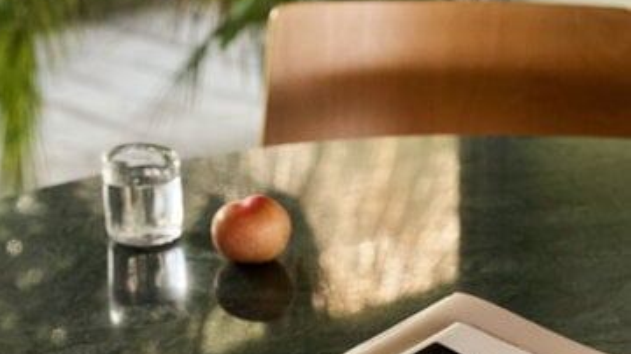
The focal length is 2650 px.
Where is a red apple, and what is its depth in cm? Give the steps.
Position in the image: (251, 230)
Endpoints: (212, 235), (291, 223)
Apparent size = √((291 - 212)² + (235 - 223)²) = 80 px
Real size ≈ 6.5 cm
Depth = focal length · real size / apparent size = 2650 · 6.5 / 80 = 215.3 cm
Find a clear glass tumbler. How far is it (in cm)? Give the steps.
Position in the image: (142, 195)
Endpoints: (137, 142), (148, 247)
Apparent size = √((148 - 137)² + (247 - 142)²) = 106 px
Real size ≈ 8.8 cm
Depth = focal length · real size / apparent size = 2650 · 8.8 / 106 = 220.0 cm
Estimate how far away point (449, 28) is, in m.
2.795
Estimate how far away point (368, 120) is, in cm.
282.3
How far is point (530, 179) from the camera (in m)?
2.372
